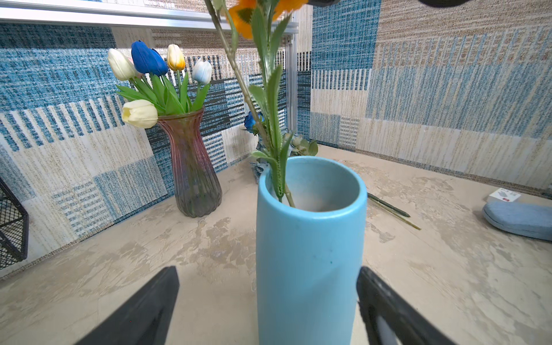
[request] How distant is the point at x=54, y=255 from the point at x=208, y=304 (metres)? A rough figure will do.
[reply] About 0.35 metres
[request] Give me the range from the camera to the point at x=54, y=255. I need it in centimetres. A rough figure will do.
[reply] About 38 centimetres
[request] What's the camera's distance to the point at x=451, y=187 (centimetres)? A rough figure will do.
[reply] About 46 centimetres
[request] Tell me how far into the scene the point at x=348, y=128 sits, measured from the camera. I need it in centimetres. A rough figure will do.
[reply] About 72 centimetres
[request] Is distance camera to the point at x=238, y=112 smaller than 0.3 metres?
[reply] No
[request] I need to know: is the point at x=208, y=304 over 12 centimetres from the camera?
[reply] Yes
